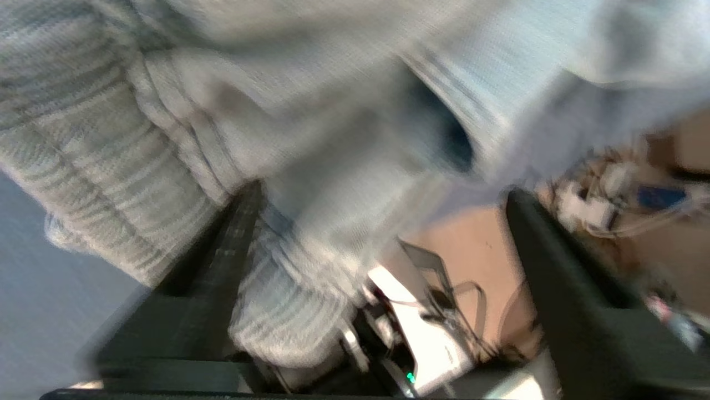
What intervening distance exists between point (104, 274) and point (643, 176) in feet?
4.657

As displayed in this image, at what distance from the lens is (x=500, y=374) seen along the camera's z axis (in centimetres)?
35.8

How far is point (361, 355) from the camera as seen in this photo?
0.654 metres

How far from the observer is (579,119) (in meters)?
0.269

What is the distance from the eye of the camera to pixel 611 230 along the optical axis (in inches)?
43.37

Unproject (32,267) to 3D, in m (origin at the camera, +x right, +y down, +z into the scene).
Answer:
(-0.144, 0.028, 0.160)

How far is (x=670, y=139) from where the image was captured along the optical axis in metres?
1.073

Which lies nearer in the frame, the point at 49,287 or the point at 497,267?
the point at 49,287

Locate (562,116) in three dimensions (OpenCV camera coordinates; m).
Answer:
(0.149, -0.063, 0.259)

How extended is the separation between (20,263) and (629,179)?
1.379m

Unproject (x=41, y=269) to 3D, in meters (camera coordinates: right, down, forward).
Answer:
(-0.141, 0.029, 0.162)

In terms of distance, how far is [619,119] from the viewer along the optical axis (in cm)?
29.1

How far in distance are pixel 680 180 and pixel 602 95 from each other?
1.164 metres

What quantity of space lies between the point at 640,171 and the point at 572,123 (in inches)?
44.63

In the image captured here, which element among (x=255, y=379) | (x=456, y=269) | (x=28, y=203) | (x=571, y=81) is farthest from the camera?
(x=456, y=269)

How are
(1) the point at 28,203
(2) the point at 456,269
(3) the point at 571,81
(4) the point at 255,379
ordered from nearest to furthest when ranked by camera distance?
1. (1) the point at 28,203
2. (3) the point at 571,81
3. (4) the point at 255,379
4. (2) the point at 456,269

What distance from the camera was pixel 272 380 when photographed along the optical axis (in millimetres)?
613

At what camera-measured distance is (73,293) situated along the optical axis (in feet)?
0.563

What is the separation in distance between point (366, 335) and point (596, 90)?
551 millimetres

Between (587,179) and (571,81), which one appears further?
(587,179)

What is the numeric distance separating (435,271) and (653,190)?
2.957 feet

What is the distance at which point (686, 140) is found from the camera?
1.040m
